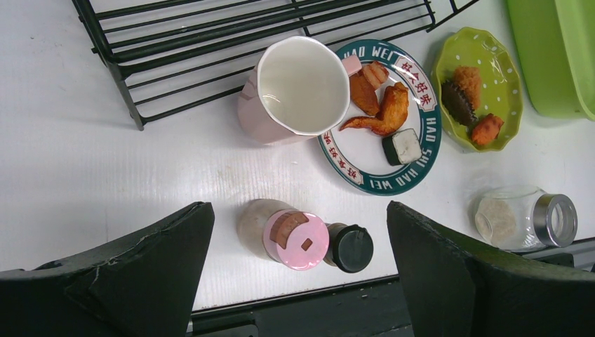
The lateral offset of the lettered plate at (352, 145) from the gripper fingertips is sixty-five millimetres to the right.
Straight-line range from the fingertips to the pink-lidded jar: ninety-seven millimetres.
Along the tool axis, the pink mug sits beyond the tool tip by one hundred eighty-one millimetres.
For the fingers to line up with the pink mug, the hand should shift seven millimetres to the left.
